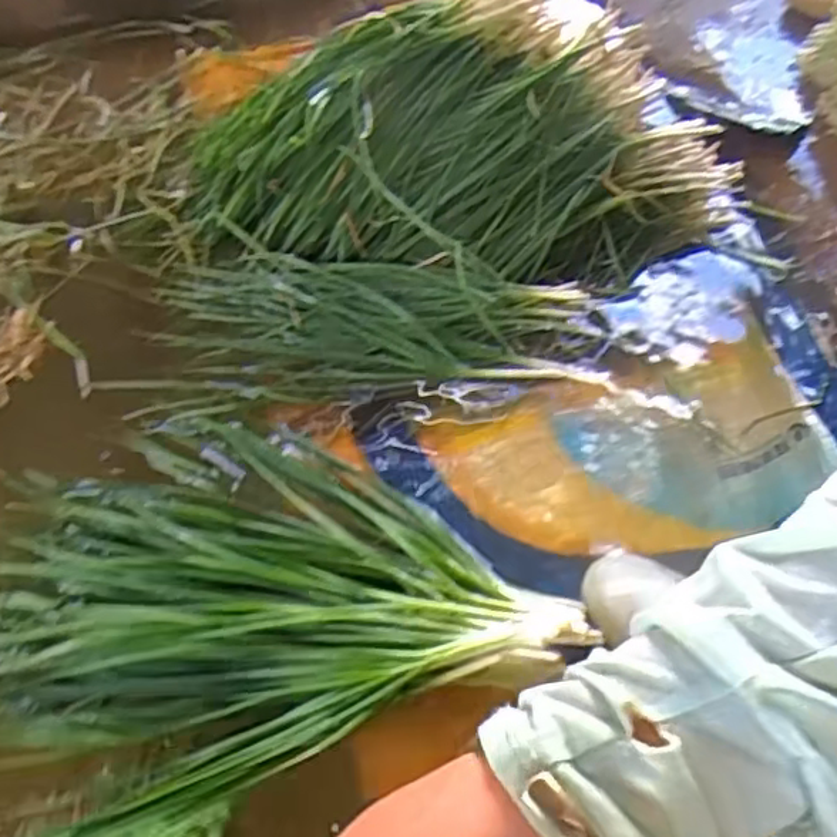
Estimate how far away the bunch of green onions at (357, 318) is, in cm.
71.9
